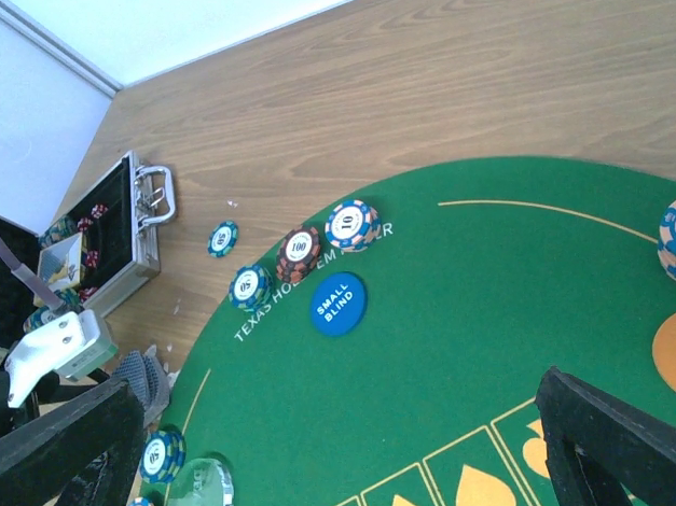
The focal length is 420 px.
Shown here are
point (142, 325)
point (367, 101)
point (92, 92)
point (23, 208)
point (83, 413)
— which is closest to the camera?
point (83, 413)

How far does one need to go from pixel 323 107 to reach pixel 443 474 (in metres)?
0.345

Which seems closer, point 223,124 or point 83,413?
point 83,413

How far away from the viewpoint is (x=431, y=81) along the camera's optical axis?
363mm

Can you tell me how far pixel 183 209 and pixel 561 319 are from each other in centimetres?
41.5

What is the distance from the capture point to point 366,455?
0.262 meters

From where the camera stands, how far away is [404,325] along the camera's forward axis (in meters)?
0.283

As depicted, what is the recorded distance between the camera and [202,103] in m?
0.585

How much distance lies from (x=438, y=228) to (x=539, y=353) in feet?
0.352

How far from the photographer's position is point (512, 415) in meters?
0.227

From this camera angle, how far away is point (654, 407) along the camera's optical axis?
196mm

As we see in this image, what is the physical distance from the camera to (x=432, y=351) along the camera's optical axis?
265mm

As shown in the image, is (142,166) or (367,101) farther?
(142,166)

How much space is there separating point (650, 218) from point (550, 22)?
183 mm

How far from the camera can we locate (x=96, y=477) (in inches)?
3.25

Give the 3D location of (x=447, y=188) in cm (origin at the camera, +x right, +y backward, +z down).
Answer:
(8.0, -30.8, -4.7)

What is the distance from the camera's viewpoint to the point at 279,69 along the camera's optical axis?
0.509m

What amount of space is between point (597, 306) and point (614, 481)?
0.172m

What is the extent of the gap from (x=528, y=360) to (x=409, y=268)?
9.9cm

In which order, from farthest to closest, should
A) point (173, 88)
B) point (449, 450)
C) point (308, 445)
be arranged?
point (173, 88)
point (308, 445)
point (449, 450)

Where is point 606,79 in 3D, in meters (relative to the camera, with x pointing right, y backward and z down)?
(0.178, -0.277, -0.116)

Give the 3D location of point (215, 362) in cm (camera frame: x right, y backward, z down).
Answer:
(-10.7, -36.5, 9.5)

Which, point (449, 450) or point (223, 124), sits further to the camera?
point (223, 124)
